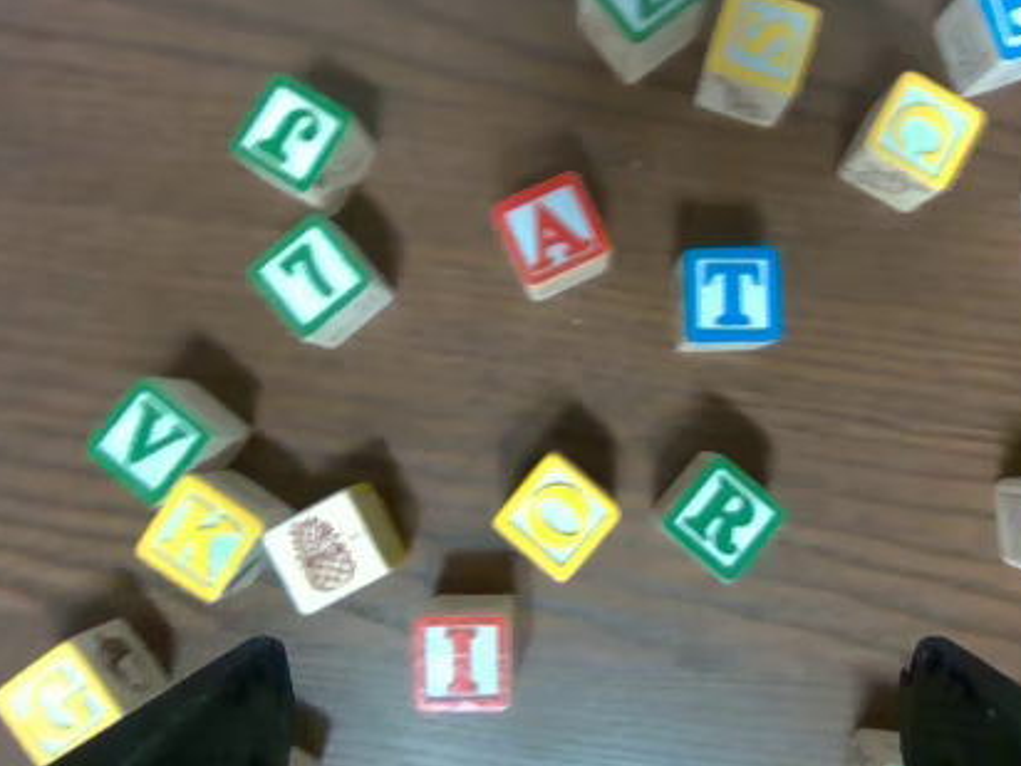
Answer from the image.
**If this image were projected onto a thin translucent screen, which side of the yellow block seen at (766, 28) would the yellow-faced cube seen at (558, 519) seem to be on, left or right, to someone standing behind the screen?**
Right

**If this photo were rotated 180 degrees, which would then sit nearer the bottom edge, the yellow block seen at (766, 28) or the yellow-faced cube seen at (558, 519)?**
The yellow block

**If you flipped this picture across its horizontal axis, on which side of the yellow block seen at (766, 28) would the yellow-faced cube seen at (558, 519) be: left or right?**
Left

